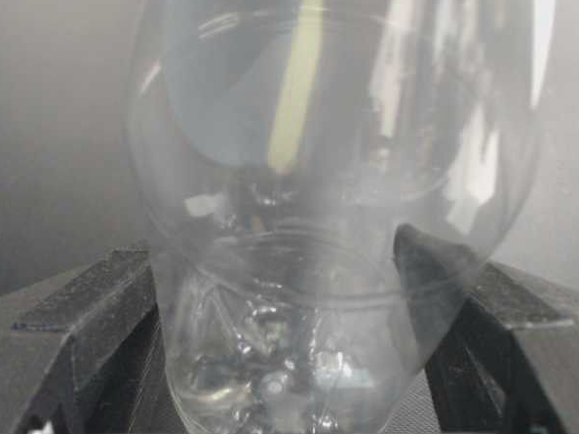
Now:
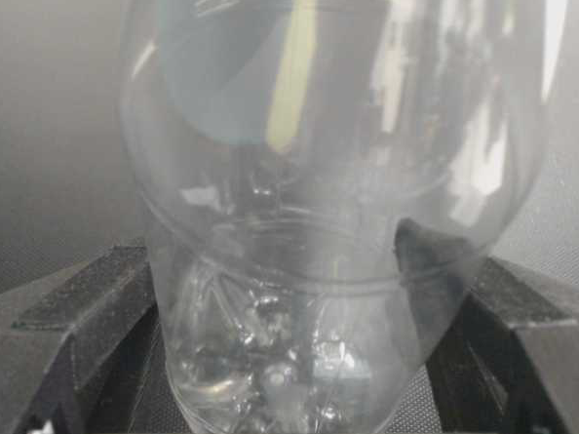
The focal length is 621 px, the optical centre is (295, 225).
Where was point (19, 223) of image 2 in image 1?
[21, 237]
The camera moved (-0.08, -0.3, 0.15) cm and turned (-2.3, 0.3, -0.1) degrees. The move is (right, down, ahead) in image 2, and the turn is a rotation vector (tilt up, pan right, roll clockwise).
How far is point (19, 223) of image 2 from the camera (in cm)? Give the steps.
Match in image 1: (21, 237)
Lens distortion: small
Without the rotation = (21, 237) rotated by (2.3, -0.3, 0.1) degrees = (17, 212)
Shift in y = 212 - 223 = -11 px
Pixels from centre = 212 - 225 = -13 px
Depth = (focal length · move down - pixels from centre · move ahead) / shift = (621 · (-0.3) - (-13) · 0.15) / (-11) = (-186.3 - (-1.95)) / (-11) = -184.35 / (-11) = 16.8 cm
